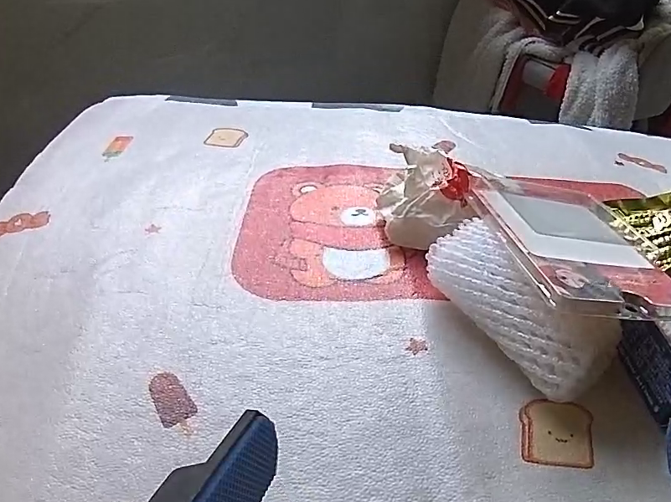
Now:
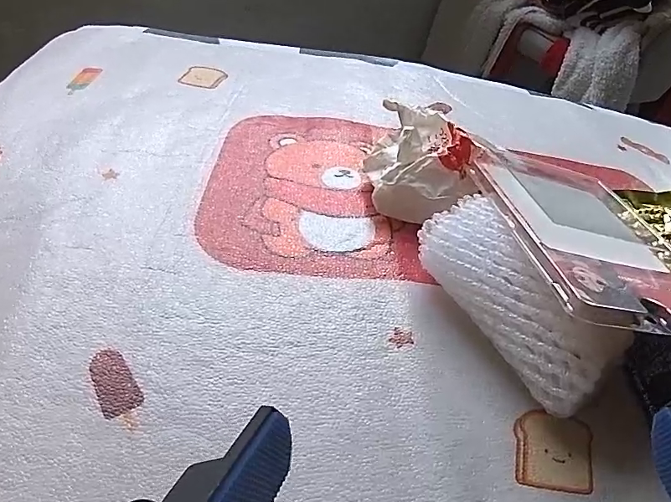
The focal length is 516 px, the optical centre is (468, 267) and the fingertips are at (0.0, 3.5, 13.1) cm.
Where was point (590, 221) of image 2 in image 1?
[576, 229]
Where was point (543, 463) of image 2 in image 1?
[546, 443]
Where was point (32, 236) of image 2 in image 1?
[87, 284]
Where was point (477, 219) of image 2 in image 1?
[474, 239]
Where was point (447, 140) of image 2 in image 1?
[448, 174]
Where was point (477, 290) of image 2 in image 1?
[478, 299]
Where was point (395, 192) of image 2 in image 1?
[405, 223]
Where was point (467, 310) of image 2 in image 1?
[472, 318]
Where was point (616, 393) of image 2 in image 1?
[614, 380]
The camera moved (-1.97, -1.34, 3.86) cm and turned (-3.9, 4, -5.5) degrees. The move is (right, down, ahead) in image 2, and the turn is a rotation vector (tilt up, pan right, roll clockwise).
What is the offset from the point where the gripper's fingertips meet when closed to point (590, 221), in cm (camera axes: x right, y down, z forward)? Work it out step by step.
In image 1: (576, 229)
Lens distortion: small
Corrected for the turn = (576, 229) rotated by (3.9, -4, 5.5) degrees = (544, 203)
Disparity in x = 544 - 590 = -46 px
Pixels from centre = 544 - 468 = 76 px
Depth = (focal length · move right - pixels from centre · move ahead) / disparity = (516 · (-1.97) - 76 · 3.86) / (-46) = (-1016.52 - 293.36) / (-46) = -1309.88 / (-46) = 28.5 cm
Right of the camera ≈ 6.9 cm
Down from the camera ≈ -2.6 cm
Offset = (right, down, depth) - fingertips = (6.9, -2.6, 28.5) - (0.0, 3.5, 13.1) = (6.9, -6.1, 15.4) cm
Would the fingertips close on that exact spot? no
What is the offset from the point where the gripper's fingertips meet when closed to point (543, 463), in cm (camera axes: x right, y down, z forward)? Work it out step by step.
In image 1: (546, 443)
Lens distortion: small
Corrected for the turn = (546, 443) rotated by (3.9, -4, 5.5) degrees = (493, 408)
Disparity in y = 408 - 463 = -55 px
Pixels from centre = 408 - 267 = 141 px
Depth = (focal length · move down - pixels from centre · move ahead) / disparity = (516 · (-1.34) - 141 · 3.86) / (-55) = (-691.44 - 544.26) / (-55) = -1235.7 / (-55) = 22.5 cm
Right of the camera ≈ 3.5 cm
Down from the camera ≈ 9.1 cm
Offset = (right, down, depth) - fingertips = (3.5, 9.1, 22.5) - (0.0, 3.5, 13.1) = (3.5, 5.6, 9.4) cm
Would the fingertips close on that exact spot? no
